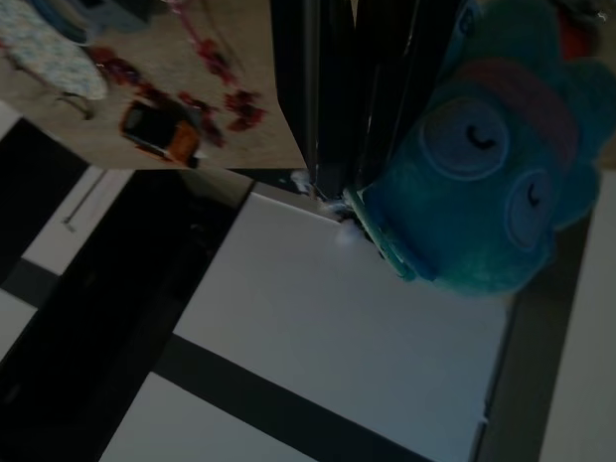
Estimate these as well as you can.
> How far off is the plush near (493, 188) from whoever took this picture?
Around 10.8 cm
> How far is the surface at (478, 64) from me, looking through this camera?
Around 11.8 cm
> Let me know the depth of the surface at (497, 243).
Around 10.9 cm
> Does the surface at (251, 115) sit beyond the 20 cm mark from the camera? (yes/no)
Yes
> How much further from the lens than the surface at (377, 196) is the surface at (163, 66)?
Around 37.7 cm
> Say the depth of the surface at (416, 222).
Around 11.0 cm
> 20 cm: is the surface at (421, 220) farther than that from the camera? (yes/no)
No
